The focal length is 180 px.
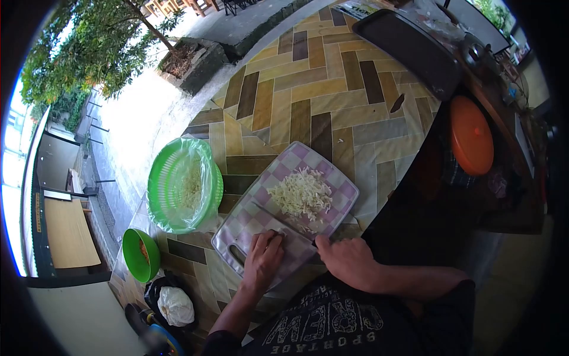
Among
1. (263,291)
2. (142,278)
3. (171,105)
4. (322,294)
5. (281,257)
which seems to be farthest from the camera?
(171,105)

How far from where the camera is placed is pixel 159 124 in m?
2.020

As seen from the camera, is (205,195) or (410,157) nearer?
(205,195)

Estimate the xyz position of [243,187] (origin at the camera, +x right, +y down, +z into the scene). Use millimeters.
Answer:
(-101, 35, 460)

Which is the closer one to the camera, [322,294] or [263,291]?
[322,294]

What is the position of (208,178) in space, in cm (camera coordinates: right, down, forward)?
(-15.0, 1.1, 34.8)

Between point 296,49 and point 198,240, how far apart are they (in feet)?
2.241

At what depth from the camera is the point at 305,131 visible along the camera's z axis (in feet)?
1.494

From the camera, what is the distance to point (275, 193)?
0.421 meters

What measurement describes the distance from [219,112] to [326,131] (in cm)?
32.9

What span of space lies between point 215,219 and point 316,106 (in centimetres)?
38.6

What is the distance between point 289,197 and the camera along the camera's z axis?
404 millimetres

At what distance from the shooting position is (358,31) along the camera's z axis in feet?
1.537

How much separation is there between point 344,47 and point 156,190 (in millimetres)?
723

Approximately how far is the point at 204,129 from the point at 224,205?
9.71 inches

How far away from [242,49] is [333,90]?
2.037 m

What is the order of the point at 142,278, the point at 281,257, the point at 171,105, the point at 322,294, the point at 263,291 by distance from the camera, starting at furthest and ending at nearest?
1. the point at 171,105
2. the point at 142,278
3. the point at 281,257
4. the point at 263,291
5. the point at 322,294

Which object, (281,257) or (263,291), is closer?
(263,291)

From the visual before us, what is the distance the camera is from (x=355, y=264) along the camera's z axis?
27.7 centimetres

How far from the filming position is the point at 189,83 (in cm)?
174.6

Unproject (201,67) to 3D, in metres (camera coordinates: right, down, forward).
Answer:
(-0.941, -1.228, 1.710)

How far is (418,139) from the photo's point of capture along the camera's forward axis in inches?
15.34

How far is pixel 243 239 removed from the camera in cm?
42.6
